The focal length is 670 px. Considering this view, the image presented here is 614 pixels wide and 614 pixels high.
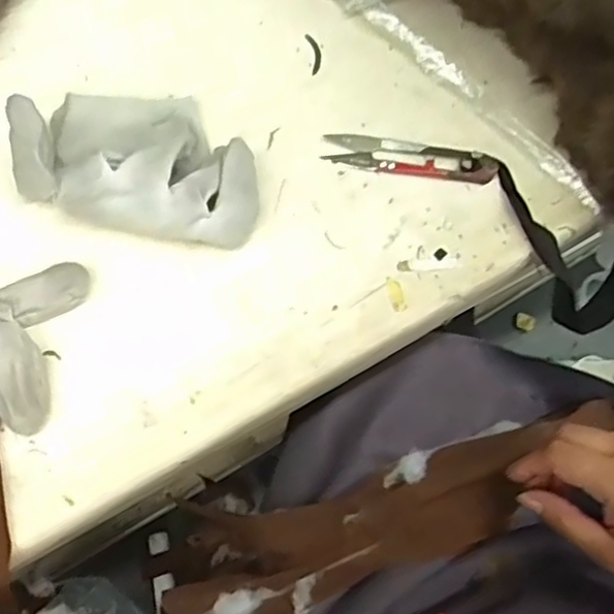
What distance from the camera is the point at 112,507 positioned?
335 millimetres

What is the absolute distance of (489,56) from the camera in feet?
1.37

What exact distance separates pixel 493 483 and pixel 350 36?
12.01 inches

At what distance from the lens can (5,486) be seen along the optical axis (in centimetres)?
32.5

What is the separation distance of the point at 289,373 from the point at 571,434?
179mm

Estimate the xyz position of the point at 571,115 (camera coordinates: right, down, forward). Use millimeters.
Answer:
(149, -108, 380)

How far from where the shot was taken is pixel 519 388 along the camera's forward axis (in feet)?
1.79

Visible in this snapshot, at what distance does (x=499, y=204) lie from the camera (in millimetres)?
385

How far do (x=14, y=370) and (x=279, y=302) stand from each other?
13.9 cm

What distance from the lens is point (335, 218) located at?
381mm

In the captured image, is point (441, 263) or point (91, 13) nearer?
point (441, 263)

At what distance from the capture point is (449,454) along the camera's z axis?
447 millimetres

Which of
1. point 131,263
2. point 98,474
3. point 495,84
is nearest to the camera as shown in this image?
point 98,474

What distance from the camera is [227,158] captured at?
36.2cm

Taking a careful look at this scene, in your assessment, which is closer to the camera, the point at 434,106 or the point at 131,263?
the point at 131,263

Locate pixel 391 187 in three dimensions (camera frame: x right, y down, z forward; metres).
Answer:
(0.049, -0.070, 0.388)

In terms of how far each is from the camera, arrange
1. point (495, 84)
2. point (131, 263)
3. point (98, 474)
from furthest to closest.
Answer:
point (495, 84), point (131, 263), point (98, 474)

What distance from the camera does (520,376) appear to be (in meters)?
0.54

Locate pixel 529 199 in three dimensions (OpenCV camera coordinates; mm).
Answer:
(128, -62, 387)

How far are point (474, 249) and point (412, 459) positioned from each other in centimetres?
14.5

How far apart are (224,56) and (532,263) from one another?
0.744ft

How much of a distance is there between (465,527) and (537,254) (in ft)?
0.62

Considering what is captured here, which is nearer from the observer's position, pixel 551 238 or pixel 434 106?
pixel 551 238
